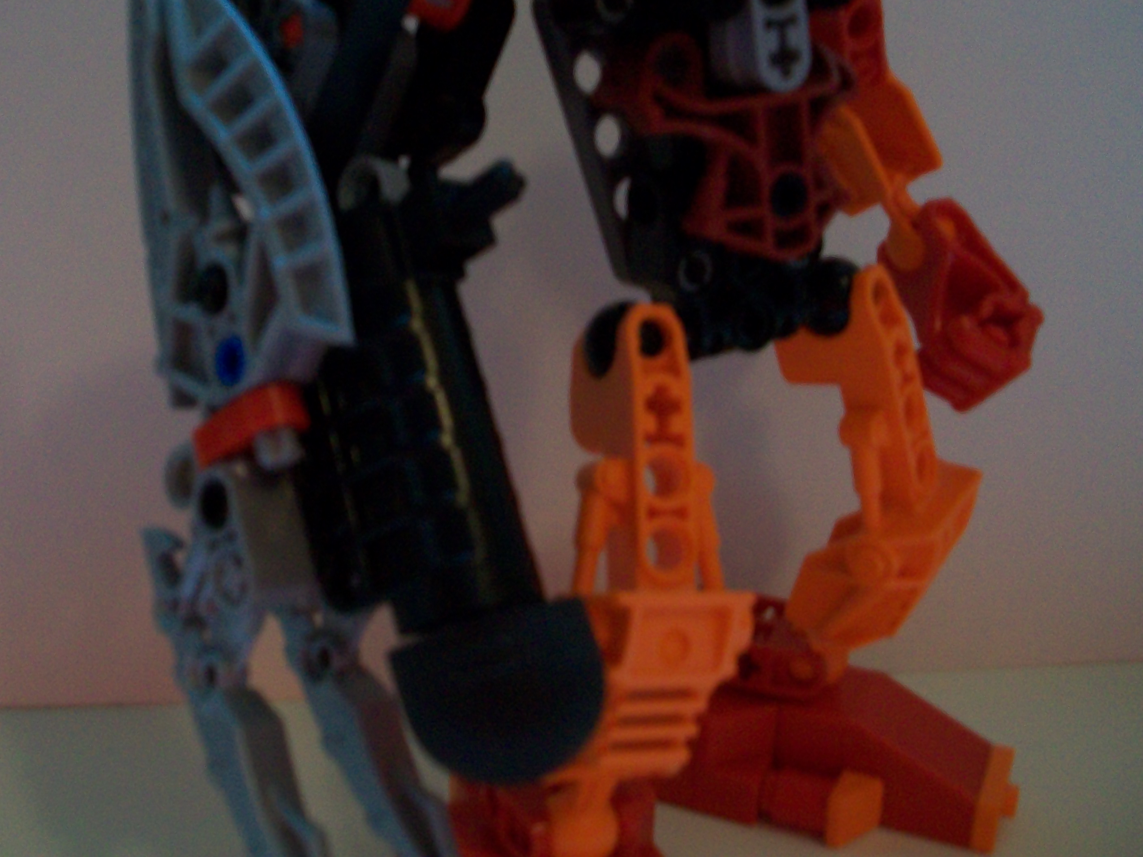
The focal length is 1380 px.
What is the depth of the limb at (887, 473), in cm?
18.4
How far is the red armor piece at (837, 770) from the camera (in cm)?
19.7
